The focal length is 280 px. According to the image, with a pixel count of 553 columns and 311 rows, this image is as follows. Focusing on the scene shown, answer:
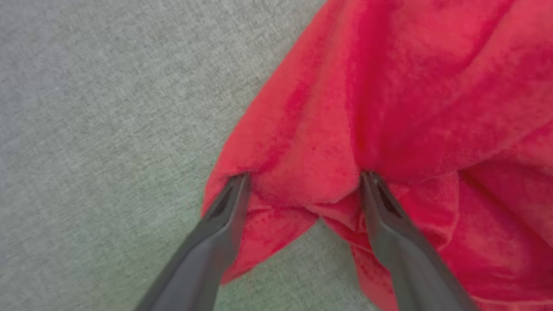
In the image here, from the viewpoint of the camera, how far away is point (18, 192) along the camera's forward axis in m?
0.112

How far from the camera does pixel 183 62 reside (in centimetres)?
10.1

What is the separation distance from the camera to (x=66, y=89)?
4.21 inches

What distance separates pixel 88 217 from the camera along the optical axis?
10.8 cm

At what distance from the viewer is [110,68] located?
104 mm

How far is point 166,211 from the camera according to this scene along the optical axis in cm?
10.4

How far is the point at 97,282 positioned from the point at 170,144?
6.2 centimetres

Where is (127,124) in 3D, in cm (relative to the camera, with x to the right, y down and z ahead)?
(-5.4, -1.1, 10.4)

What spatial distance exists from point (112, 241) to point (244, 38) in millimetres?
89

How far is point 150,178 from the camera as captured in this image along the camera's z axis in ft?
0.342

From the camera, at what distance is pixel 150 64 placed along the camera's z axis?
102mm

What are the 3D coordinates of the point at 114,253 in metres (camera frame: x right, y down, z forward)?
(-0.061, 0.037, 0.108)

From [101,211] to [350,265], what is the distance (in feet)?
0.310

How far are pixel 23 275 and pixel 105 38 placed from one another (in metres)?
0.100

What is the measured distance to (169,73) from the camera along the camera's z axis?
0.333 feet

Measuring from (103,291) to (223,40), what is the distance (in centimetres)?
10.5

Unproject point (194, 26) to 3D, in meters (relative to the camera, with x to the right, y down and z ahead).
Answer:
(-0.029, -0.045, 0.100)

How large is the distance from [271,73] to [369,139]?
0.139 ft
